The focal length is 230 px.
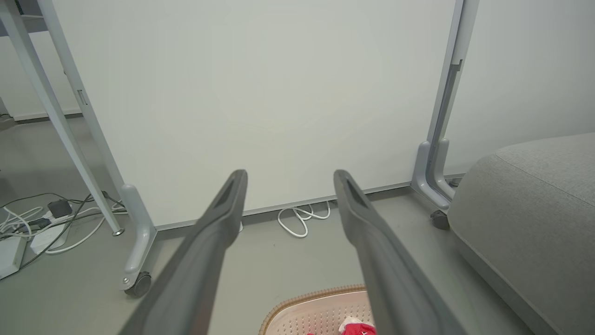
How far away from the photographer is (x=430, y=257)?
64.5 cm

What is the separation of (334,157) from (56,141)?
217.4cm

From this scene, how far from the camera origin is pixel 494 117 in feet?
2.583

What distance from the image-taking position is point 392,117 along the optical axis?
707mm

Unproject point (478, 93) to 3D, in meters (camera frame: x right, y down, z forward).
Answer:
(0.603, -0.219, 0.729)

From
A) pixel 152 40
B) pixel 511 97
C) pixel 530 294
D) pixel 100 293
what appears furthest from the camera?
pixel 511 97

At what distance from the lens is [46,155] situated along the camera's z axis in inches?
56.40

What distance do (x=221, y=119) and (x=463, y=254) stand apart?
0.734m

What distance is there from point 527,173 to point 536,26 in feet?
1.913

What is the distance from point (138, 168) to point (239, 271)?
1.339ft

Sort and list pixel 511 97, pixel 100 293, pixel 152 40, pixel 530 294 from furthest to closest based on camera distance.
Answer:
1. pixel 511 97
2. pixel 100 293
3. pixel 152 40
4. pixel 530 294

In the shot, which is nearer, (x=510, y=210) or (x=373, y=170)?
(x=510, y=210)

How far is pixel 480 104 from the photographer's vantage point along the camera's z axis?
0.751 m

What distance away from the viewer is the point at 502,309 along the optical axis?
1.643 ft

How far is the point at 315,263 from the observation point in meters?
0.656

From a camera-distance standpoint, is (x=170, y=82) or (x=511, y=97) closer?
(x=170, y=82)

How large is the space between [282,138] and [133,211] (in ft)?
1.617

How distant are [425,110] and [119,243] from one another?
3.695 feet

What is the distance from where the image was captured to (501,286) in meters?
0.466

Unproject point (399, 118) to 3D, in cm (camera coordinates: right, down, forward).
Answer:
(32.7, -13.2, 71.4)

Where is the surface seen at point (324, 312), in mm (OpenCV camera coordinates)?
(54, 302, 439)

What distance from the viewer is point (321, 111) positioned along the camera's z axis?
65.1cm

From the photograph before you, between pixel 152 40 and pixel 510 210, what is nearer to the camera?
pixel 510 210
